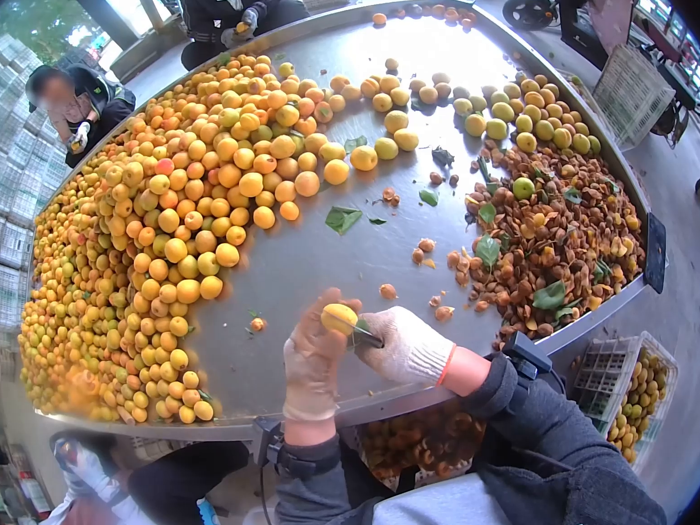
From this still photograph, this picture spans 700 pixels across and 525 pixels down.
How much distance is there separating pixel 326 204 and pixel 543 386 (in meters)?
0.450

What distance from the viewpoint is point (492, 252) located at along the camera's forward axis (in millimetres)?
407

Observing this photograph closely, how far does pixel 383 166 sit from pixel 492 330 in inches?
13.63

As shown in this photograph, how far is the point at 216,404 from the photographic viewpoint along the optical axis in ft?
1.426

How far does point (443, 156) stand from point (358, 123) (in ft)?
0.633

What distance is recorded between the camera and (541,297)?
356 millimetres

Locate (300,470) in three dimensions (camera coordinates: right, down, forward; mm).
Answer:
(-54, 242, 255)

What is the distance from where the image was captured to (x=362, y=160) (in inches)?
18.30

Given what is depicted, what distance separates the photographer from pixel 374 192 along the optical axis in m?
0.487

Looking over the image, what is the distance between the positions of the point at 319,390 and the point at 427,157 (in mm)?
443

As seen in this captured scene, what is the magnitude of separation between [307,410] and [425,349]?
0.139 metres

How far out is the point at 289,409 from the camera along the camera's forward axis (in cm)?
27.2

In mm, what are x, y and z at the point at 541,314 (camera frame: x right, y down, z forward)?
(298, 79, 353)

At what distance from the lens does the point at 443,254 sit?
0.435m

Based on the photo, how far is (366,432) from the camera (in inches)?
23.66

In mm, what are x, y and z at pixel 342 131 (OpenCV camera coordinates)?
(-14, -274, 537)

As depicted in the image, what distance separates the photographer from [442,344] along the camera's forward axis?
0.283 meters

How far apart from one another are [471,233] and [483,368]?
0.243m
